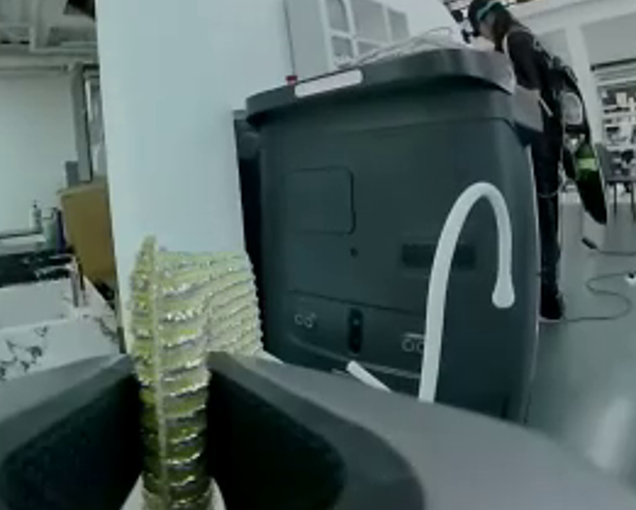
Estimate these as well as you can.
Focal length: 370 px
Point x=393, y=377 appears at a camera distance of 71 cm.
Point x=162, y=98 lies at a distance from point x=430, y=1 of about 335 cm.
Point x=393, y=377 and point x=164, y=111 sit about 66 cm from each other.
Point x=296, y=28 lies at a distance from point x=115, y=67 of about 160 cm.
The camera depth at point x=296, y=28 is 187 cm.
The camera's distance to point x=430, y=1 comes out to 297 cm.
From the viewpoint of this photo, point x=115, y=67 is 58 cm away.
